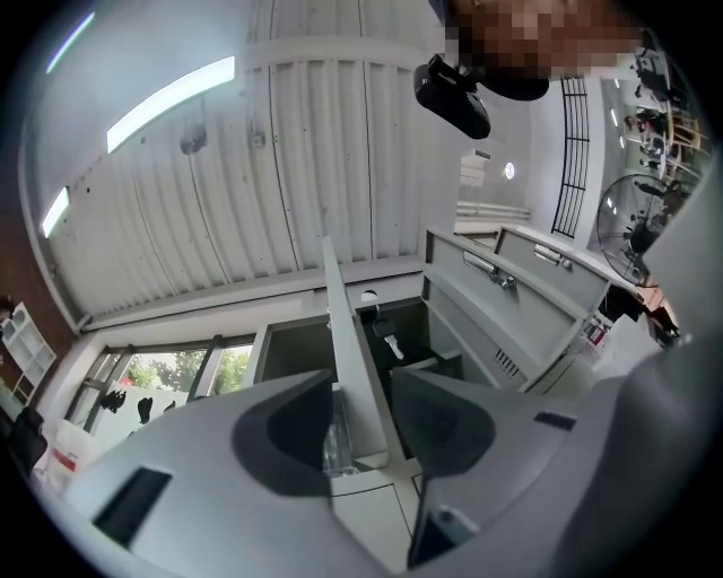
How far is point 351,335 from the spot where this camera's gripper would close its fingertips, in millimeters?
28

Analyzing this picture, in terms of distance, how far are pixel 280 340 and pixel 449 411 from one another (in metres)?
0.566

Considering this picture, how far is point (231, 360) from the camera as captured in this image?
1.205 metres

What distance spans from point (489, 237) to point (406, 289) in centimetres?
448.3

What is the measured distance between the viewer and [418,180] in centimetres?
134.0

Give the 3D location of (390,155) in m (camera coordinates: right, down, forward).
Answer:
(0.221, -1.092, 1.189)

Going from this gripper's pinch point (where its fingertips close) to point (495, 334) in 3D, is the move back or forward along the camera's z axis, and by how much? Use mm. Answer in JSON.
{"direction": "forward", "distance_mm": 168}

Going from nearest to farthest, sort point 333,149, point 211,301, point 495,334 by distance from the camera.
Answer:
point 495,334, point 333,149, point 211,301

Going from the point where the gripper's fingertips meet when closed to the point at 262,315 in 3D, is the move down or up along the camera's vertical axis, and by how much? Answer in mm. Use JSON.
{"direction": "down", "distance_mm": 196}

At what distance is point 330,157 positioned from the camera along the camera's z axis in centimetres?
110.8

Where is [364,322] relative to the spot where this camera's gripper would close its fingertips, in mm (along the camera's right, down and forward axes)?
(-5, 61, 431)

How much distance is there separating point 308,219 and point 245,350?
1.298m

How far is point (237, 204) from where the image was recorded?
3.574 feet

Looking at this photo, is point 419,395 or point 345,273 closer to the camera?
point 419,395

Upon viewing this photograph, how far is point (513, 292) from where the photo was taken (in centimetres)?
23.4

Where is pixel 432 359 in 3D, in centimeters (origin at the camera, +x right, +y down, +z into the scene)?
(17.9, 19.1, 40.8)

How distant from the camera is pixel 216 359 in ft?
3.779

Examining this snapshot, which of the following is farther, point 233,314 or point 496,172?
point 496,172

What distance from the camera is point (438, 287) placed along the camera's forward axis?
1.504 ft

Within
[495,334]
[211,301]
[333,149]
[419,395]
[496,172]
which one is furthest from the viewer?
[496,172]

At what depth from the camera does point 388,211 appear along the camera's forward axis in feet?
4.753

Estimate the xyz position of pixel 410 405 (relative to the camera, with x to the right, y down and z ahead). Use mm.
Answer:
(26, 65, 80)

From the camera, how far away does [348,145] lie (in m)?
1.085

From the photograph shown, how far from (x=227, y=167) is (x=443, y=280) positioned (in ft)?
5.252

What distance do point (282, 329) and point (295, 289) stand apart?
0.973 metres

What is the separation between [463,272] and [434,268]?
117 millimetres

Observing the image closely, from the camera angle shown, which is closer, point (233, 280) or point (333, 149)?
point (333, 149)
